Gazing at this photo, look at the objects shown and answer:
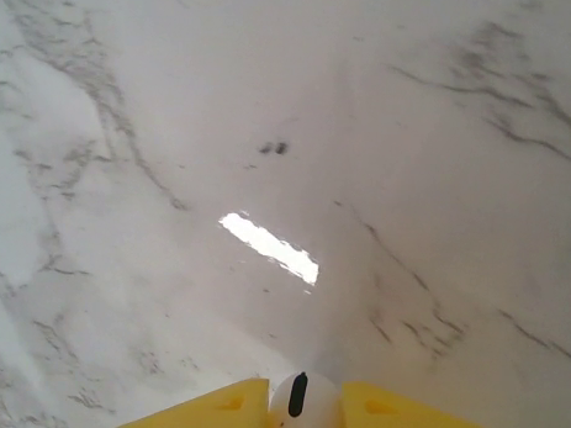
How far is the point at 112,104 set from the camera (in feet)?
0.359

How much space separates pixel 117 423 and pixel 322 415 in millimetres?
73

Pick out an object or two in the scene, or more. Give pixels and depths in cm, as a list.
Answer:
- bench (426,139): 8.2 cm
- earbud (303,411): 8.9 cm
- marble table (524,102): 7.4 cm

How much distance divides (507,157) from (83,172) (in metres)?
0.094

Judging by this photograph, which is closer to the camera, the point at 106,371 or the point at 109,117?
the point at 109,117

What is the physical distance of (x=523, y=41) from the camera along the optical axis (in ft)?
0.238

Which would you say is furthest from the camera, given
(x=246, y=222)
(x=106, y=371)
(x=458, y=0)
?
(x=106, y=371)

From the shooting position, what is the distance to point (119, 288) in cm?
12.2

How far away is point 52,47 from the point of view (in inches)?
4.45

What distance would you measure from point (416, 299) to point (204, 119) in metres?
0.055

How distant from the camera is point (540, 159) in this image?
0.247ft

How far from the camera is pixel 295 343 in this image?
10.3 centimetres

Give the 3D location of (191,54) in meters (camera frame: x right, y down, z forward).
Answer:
(-0.019, -0.032, 0.098)

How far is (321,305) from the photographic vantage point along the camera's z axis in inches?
3.88

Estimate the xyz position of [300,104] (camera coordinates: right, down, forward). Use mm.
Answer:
(3, -20, 90)

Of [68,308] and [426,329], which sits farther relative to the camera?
[68,308]

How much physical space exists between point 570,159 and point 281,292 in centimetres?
5.9

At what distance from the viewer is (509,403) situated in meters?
0.086
